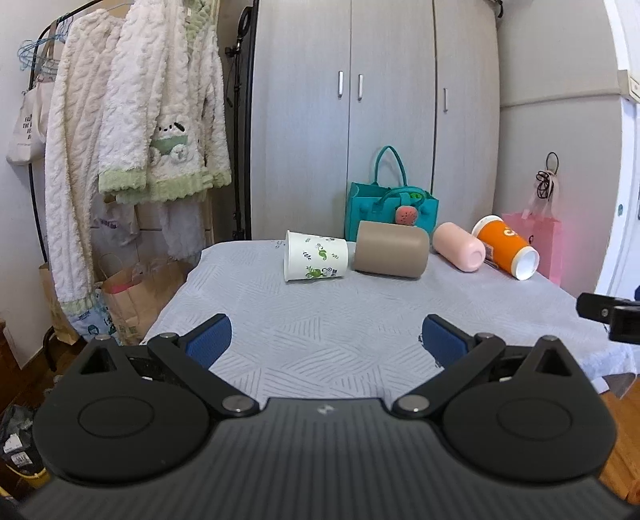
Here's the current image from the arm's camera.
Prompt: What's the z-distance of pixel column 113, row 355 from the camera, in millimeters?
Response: 69 millimeters.

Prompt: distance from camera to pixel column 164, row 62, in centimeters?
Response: 52.9 centimeters.

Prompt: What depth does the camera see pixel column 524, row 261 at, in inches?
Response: 16.9 inches.

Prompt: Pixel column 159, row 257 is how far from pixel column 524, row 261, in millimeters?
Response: 1139 millimeters.

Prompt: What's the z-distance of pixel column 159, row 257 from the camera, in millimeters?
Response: 1019 millimeters.

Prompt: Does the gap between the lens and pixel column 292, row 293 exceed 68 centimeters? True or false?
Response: False.

